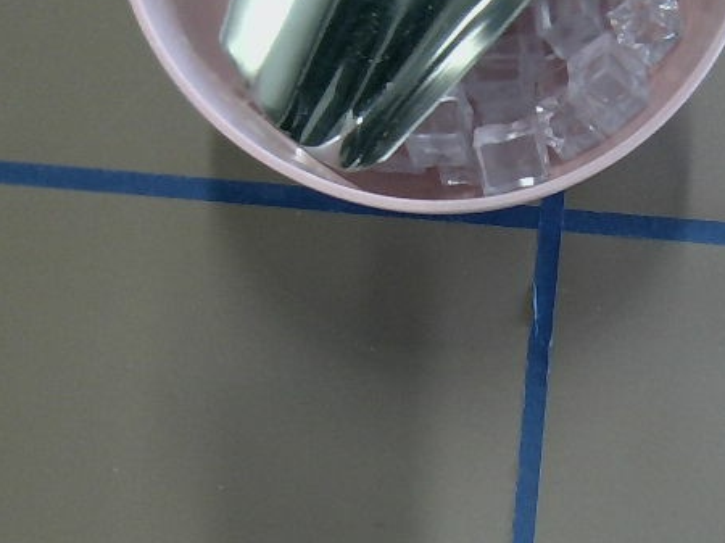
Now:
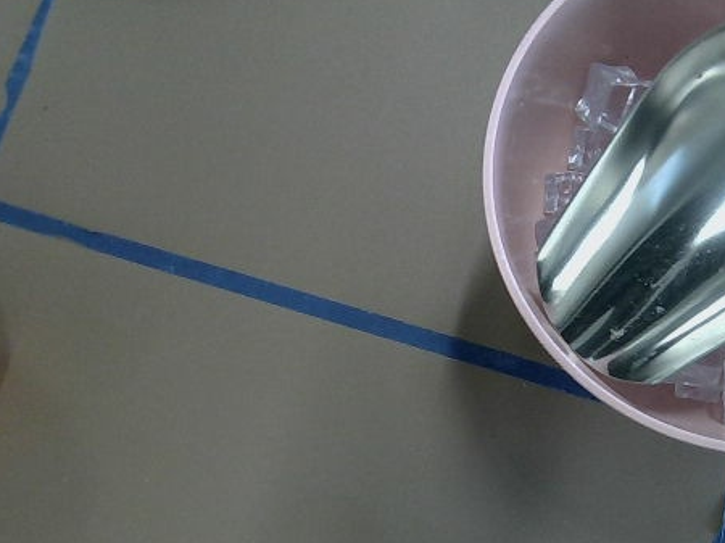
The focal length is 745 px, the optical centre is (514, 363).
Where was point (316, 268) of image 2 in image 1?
[41, 134]
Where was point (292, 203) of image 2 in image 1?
out of view
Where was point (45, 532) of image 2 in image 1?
out of view
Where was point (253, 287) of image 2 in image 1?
out of view
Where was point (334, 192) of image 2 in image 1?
[40, 44]
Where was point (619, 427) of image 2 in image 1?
[408, 238]
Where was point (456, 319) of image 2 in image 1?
[205, 158]
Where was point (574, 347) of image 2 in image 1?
[301, 140]
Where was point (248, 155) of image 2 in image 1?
out of view
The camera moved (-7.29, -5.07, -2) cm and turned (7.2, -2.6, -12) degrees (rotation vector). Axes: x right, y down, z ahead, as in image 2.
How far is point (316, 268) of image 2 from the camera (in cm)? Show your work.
In image 1: (41, 134)
Lens distortion: small
Corrected for the turn = (41, 134) rotated by (-7.2, 2.6, 12) degrees = (147, 154)
Disparity in x = 147 - 316 = -169 px
Pixels from centre = 147 - 514 = -367 px
Depth = (focal length * move right - pixels from centre * move ahead) / disparity = (745 * (-7.29) - (-367) * (-2)) / (-169) = (-5431.05 - 734) / (-169) = -6165.05 / (-169) = 36.5 cm
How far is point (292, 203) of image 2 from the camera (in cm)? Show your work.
In image 1: out of view, so can't triangulate
Depth ~ 36.8 cm
